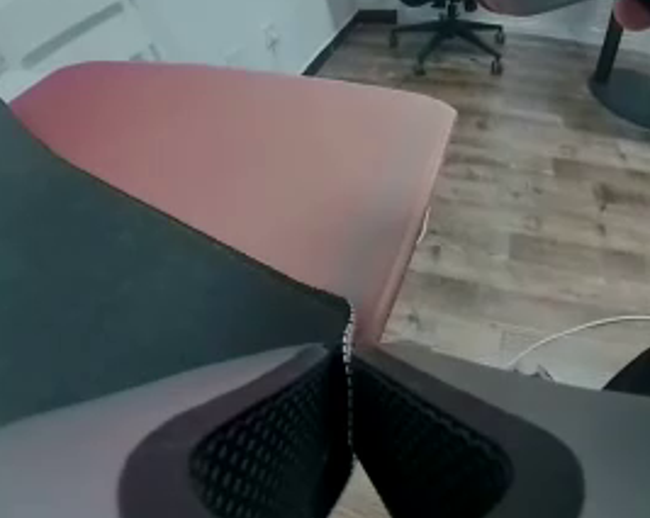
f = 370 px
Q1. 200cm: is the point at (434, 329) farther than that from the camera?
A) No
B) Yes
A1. A) No

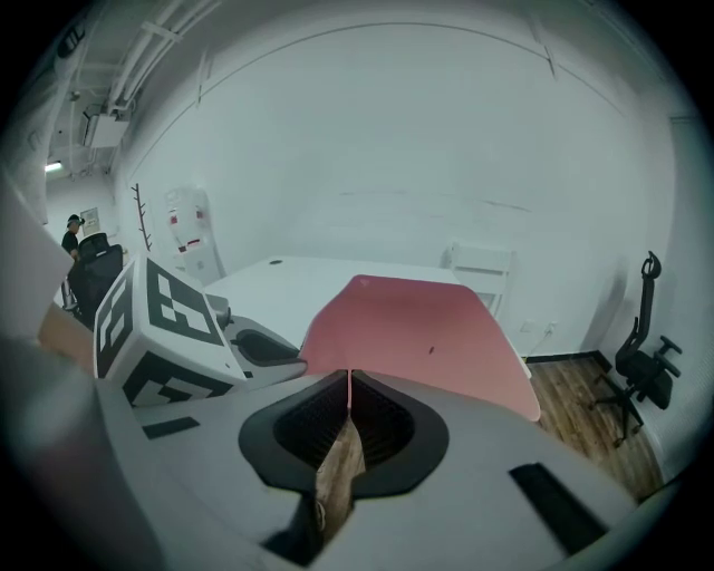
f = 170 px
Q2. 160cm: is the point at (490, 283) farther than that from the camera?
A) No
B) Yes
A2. A) No

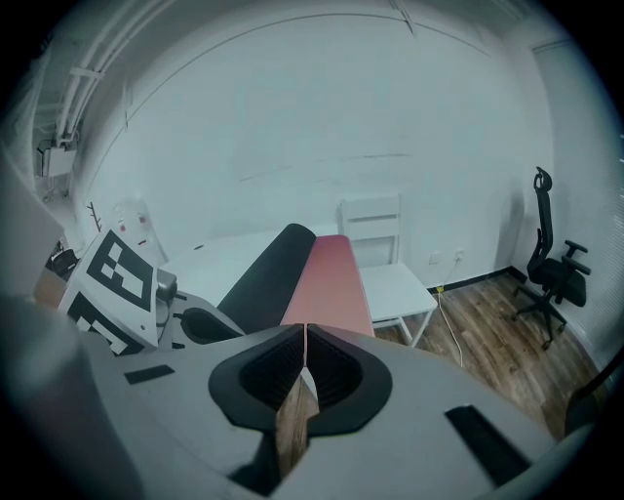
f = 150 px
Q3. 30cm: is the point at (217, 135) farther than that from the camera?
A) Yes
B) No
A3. A) Yes

